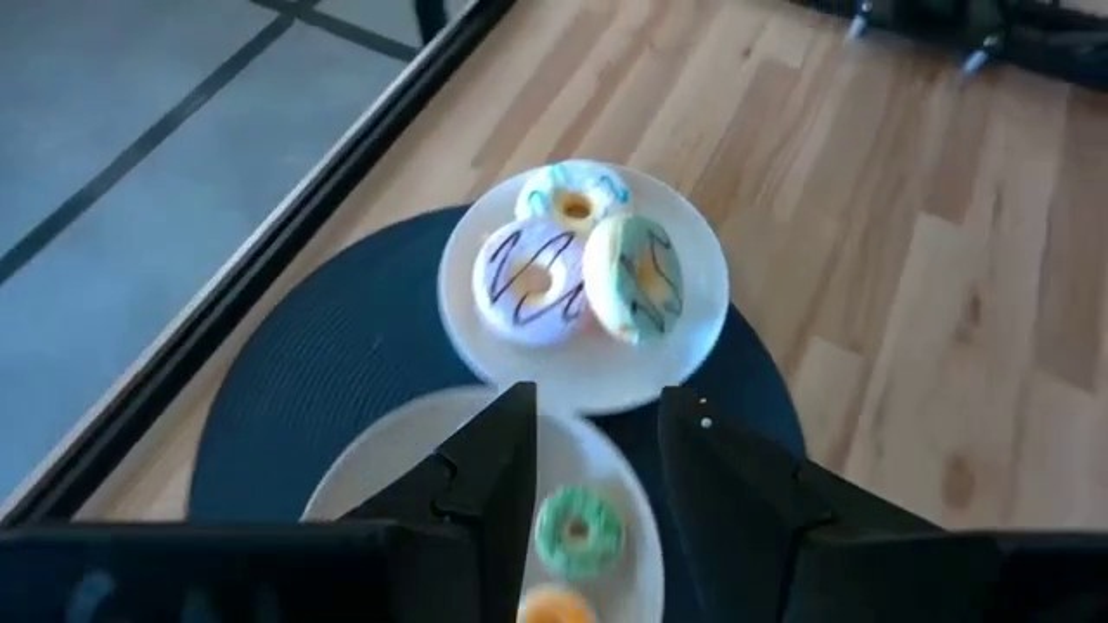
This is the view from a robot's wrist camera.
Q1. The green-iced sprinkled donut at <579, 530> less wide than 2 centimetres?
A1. no

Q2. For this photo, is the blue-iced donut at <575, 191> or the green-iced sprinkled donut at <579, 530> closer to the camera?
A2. green-iced sprinkled donut

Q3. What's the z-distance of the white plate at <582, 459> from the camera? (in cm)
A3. 32.1

